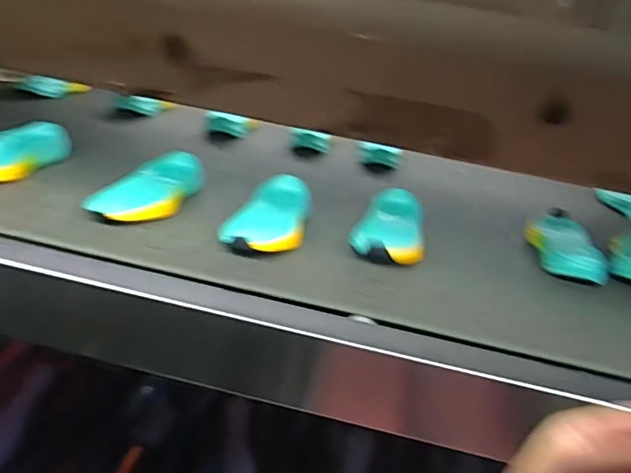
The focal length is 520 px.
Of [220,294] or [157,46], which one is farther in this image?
[220,294]

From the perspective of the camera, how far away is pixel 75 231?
0.605 metres

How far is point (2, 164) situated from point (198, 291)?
39.0cm

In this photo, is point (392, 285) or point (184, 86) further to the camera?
point (392, 285)

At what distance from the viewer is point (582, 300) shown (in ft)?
2.152

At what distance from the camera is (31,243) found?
0.567 metres

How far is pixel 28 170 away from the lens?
2.450 feet

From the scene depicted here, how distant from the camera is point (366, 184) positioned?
0.944 m

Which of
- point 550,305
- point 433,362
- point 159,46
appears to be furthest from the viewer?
point 550,305

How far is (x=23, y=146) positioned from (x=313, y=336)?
0.542 meters

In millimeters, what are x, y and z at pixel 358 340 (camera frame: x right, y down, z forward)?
(41, 99, 495)

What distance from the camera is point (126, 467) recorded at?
0.845 meters

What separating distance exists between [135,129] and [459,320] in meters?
0.725

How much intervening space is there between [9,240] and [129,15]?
1.204 ft

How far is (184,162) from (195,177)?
33 mm

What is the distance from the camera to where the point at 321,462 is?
0.850 meters

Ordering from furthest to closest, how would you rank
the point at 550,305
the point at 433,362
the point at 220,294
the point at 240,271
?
1. the point at 550,305
2. the point at 240,271
3. the point at 220,294
4. the point at 433,362

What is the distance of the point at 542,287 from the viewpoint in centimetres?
69.8

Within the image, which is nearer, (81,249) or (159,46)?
(159,46)

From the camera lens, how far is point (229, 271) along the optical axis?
58.0cm

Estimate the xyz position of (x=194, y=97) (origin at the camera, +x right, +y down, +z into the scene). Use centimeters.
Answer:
(-7.1, -8.2, 30.9)

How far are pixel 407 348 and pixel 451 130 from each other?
10.41 inches

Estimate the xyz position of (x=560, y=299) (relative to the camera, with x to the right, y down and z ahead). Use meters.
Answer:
(0.324, 0.084, 0.677)
